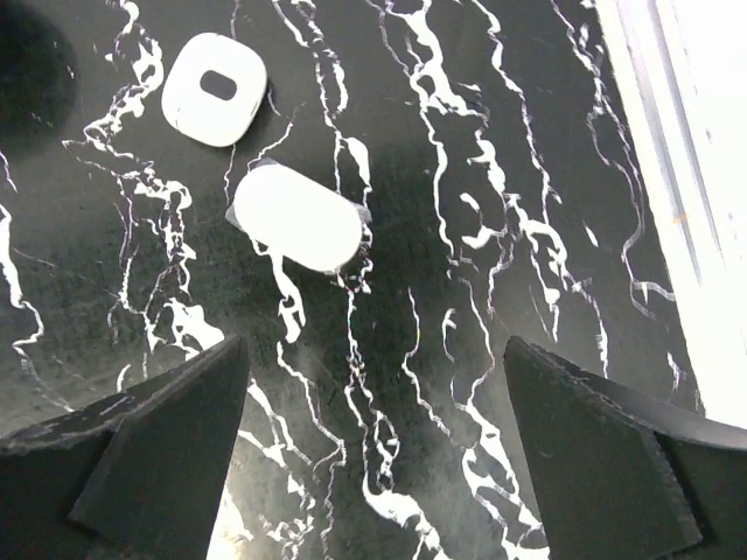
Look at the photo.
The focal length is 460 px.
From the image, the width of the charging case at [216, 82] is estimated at 1.8 inches.
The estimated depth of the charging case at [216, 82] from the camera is 8.9 inches.
